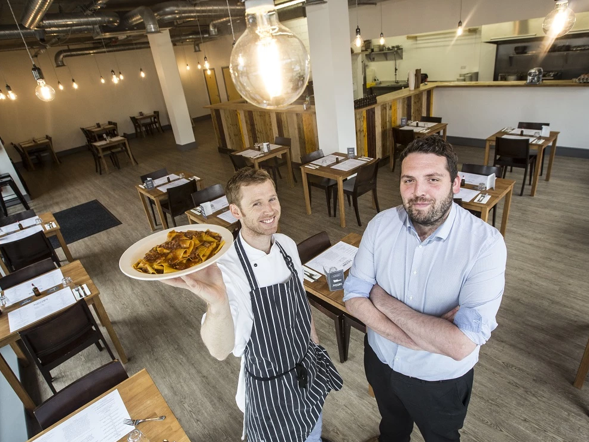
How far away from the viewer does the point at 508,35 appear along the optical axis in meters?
8.15

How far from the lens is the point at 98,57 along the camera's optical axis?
12.4m

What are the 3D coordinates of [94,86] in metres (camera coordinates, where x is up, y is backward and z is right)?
(4.82, -12.54, -7.12)

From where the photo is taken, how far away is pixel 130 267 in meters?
1.60

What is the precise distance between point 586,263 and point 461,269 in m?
3.42

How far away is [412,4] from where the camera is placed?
7.75m

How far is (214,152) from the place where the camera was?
1000 centimetres

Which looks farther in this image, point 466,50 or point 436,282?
point 466,50

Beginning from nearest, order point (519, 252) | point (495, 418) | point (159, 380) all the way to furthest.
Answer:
point (495, 418)
point (159, 380)
point (519, 252)

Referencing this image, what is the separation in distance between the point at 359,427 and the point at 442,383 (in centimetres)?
114

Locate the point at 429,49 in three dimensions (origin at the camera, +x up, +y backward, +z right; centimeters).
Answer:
(506, -987, 401)

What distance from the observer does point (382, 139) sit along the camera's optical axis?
7.28m

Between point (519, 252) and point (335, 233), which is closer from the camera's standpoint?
point (519, 252)

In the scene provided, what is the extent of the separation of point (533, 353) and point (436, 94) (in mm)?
7115

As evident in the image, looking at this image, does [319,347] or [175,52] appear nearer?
[319,347]

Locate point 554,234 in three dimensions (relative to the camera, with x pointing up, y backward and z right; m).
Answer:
(-0.18, -4.22, 3.32)

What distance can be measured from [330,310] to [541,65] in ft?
28.2

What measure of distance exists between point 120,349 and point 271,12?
3.22 meters

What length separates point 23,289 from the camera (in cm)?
305

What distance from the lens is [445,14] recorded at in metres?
7.25

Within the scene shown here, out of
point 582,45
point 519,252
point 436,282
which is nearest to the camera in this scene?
point 436,282

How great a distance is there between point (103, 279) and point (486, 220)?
188 inches

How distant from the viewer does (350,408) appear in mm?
2540
